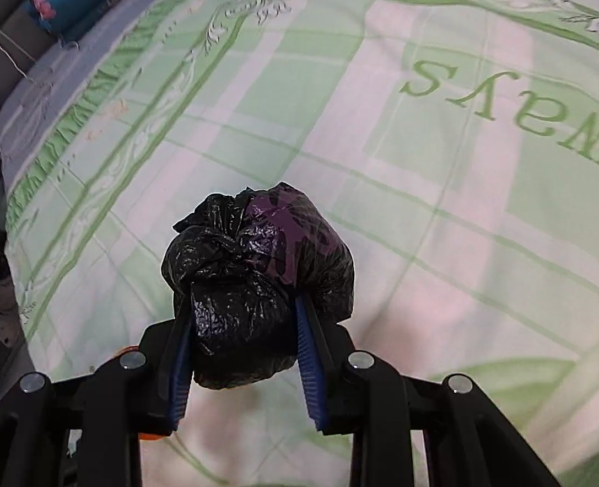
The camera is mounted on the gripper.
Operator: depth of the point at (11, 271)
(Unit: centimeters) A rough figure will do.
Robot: 50cm
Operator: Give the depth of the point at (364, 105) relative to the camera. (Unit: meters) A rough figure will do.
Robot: 0.31m
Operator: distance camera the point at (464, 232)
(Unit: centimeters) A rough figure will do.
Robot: 23cm
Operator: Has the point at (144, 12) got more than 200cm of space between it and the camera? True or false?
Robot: False
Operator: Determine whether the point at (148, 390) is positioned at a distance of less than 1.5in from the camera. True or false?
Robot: False
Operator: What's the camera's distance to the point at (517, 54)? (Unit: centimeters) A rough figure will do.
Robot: 25cm
